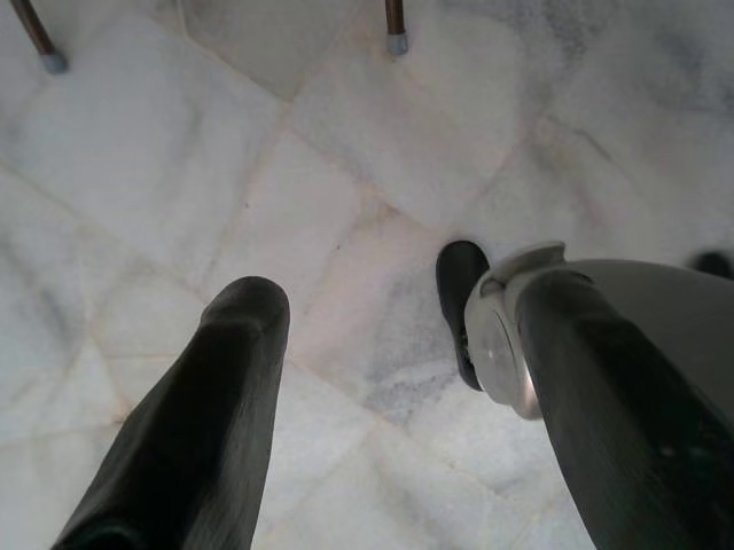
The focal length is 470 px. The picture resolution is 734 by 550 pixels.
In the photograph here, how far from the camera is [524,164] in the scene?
58.1cm

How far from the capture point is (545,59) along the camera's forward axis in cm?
56.7

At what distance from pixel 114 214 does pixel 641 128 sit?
2.200ft

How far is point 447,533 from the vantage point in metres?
0.63

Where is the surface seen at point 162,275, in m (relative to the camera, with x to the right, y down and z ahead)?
(-0.275, 0.001, 0.619)

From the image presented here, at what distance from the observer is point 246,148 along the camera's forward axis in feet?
1.95

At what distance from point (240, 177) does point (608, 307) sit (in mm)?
571

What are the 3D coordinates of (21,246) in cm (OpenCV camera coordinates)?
(-47.2, -3.7, 63.2)

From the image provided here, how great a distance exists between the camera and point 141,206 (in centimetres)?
60.8

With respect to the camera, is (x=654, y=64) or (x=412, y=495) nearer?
(x=654, y=64)

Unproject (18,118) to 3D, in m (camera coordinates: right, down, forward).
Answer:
(-0.460, -0.204, 0.613)

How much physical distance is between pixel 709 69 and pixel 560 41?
0.575ft

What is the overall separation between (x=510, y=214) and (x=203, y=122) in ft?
1.33

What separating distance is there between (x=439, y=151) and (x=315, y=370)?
0.33 meters

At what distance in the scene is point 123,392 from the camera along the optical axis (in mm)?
638

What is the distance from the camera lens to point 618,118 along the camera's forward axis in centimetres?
56.7

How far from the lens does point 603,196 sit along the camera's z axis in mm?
576

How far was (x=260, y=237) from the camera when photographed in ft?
2.01

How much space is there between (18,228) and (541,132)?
69.2 cm

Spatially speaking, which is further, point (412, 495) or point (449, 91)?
point (412, 495)
